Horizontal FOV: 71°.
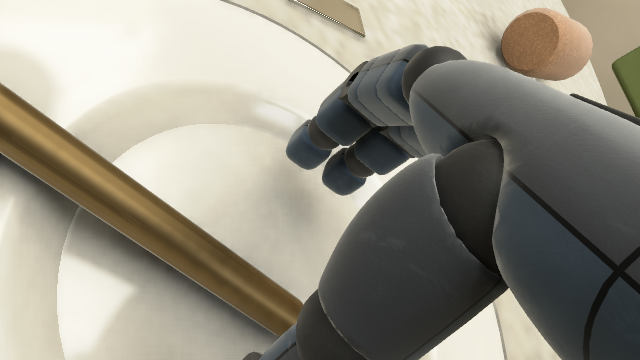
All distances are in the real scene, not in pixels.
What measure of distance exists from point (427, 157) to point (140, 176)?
0.11m

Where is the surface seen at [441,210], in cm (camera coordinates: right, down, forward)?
(1.9, 0.5, 7.1)

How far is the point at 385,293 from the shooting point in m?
0.07

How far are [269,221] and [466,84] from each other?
11.4 centimetres

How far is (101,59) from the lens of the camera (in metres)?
0.16

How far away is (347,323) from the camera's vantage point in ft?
0.26

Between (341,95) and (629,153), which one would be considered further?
(341,95)

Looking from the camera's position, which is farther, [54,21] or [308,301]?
[54,21]

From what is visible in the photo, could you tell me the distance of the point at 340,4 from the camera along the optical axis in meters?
0.31

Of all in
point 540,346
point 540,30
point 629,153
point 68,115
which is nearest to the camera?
point 629,153

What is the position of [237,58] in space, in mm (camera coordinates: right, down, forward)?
(-37, -54, 200)

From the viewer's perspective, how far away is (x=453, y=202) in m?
0.07

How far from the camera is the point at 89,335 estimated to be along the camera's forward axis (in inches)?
4.99

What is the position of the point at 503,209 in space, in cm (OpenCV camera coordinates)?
(2.6, 0.4, 6.4)

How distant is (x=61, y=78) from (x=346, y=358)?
126 millimetres

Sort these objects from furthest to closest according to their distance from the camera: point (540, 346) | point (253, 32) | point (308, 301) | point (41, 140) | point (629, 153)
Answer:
point (540, 346)
point (253, 32)
point (41, 140)
point (308, 301)
point (629, 153)

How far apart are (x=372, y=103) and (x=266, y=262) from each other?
3.03 inches

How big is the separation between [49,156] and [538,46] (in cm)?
45.5

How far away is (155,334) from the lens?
5.42 inches

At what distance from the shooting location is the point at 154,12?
18.0cm

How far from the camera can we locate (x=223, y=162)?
18.3cm

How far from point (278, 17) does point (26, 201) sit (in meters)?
0.18

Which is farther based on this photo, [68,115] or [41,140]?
[68,115]
